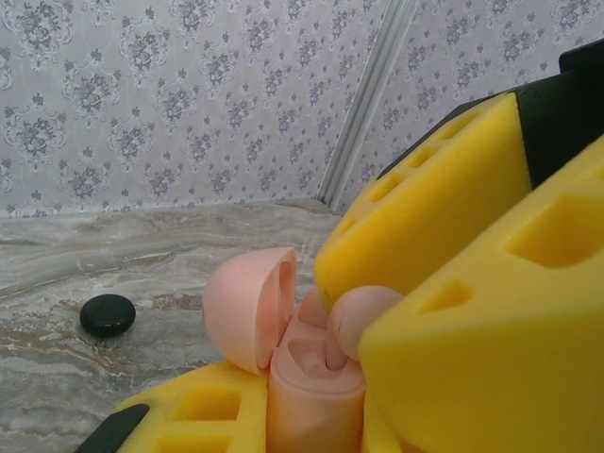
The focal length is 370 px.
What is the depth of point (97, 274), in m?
0.424
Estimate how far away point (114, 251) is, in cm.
46.8
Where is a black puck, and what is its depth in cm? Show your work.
Pixel: (108, 315)
Edges: (107, 294), (107, 337)
Span in the image = 337 - 294 = 43 px
Physical span ≈ 4.4 cm
Distance = focal length · physical span / span in the image = 370 · 4.4 / 43 = 37.9 cm
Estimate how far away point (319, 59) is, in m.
0.695
